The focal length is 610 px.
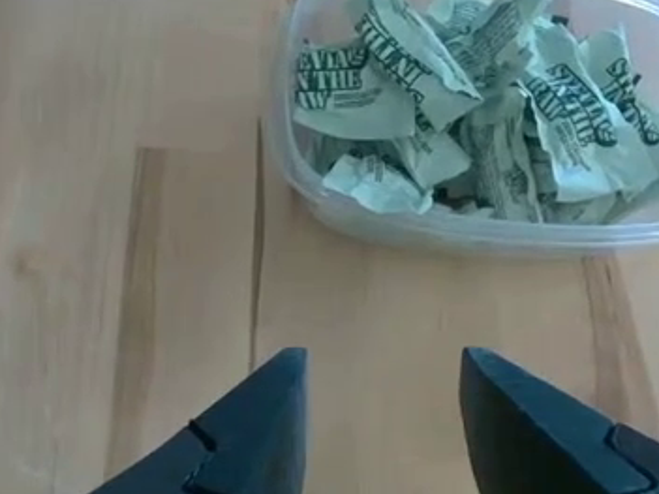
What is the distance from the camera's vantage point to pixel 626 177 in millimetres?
194

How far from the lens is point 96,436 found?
0.191 m

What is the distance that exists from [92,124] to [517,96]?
5.90 inches

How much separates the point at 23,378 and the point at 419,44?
0.163 m

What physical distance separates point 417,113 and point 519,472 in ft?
0.426

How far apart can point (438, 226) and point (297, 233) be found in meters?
0.063

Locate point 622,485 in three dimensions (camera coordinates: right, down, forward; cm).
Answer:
(3.0, 2.5, 6.1)

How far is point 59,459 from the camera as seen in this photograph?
0.617ft

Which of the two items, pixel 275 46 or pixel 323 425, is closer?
pixel 323 425

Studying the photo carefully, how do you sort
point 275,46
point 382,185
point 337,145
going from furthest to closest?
point 275,46 > point 337,145 > point 382,185

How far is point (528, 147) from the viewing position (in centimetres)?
18.9

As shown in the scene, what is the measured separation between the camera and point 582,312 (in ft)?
0.718

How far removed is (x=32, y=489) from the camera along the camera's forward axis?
0.185 m

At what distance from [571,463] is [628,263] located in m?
0.181

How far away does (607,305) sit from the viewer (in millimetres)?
221

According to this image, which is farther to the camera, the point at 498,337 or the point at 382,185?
the point at 498,337

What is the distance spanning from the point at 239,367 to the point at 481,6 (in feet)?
0.466

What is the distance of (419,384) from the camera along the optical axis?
205mm

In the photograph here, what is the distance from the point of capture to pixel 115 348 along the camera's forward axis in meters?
0.201

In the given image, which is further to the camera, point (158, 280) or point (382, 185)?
point (158, 280)

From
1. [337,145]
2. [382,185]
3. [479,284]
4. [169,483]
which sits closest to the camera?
[169,483]

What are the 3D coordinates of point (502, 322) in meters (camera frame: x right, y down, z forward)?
(0.061, 0.027, 0.215)

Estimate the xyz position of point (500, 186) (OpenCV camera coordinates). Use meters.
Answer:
(0.054, -0.019, 0.195)
